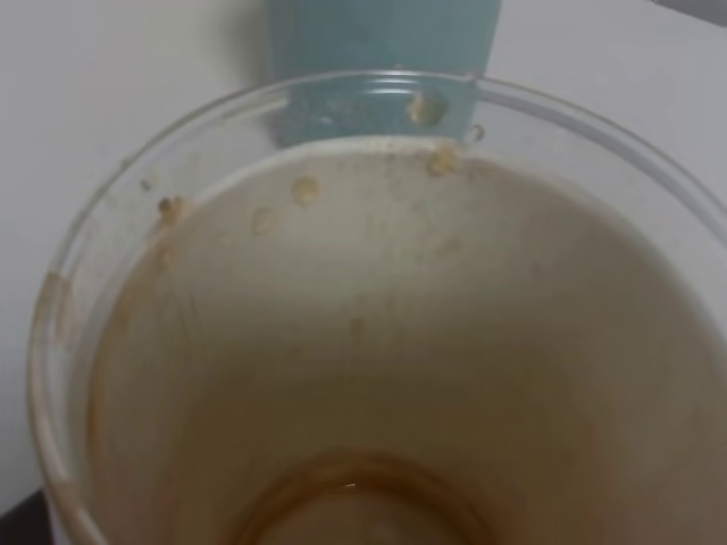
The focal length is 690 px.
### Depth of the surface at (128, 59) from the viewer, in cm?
Roughly 30.2 cm.

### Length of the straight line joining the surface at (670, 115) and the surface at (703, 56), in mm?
Roughly 60 mm.

